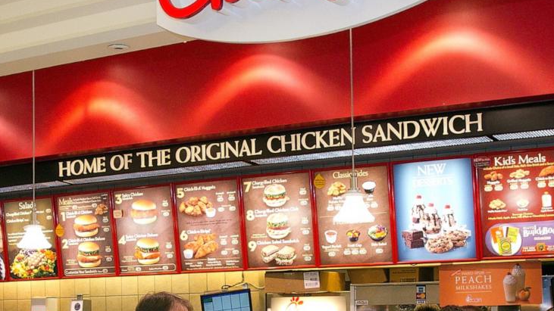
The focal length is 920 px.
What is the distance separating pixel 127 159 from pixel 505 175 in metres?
2.67

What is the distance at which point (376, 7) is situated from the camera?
355 cm

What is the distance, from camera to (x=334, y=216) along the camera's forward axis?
6138 mm

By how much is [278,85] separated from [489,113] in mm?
1376

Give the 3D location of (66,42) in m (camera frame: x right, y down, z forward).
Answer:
(-0.98, -0.52, 4.42)

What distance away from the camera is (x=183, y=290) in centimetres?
723

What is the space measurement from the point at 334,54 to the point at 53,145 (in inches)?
89.7

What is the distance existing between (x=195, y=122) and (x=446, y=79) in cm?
176

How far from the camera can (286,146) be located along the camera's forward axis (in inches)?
234

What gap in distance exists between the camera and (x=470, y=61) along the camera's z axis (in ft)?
17.2

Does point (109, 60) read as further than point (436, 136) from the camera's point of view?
Yes

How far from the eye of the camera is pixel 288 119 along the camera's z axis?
580 cm

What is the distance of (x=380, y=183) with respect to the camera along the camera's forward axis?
596 cm

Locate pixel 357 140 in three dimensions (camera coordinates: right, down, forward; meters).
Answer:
(0.50, -0.09, 5.68)

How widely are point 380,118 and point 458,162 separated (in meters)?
0.57

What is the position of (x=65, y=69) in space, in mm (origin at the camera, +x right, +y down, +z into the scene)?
(-1518, -616, 6789)

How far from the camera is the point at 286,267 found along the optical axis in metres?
6.28

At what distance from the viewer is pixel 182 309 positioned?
3271 mm

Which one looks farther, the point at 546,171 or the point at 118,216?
the point at 118,216

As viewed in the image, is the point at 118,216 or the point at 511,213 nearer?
the point at 511,213

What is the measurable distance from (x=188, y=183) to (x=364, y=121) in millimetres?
1618
